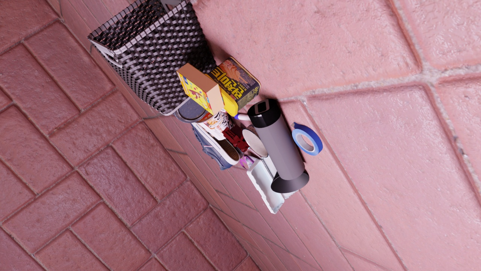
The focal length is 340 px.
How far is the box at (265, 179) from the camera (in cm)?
114.4
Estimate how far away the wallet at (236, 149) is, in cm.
141.8
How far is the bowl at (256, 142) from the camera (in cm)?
108.1
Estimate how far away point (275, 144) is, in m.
0.930
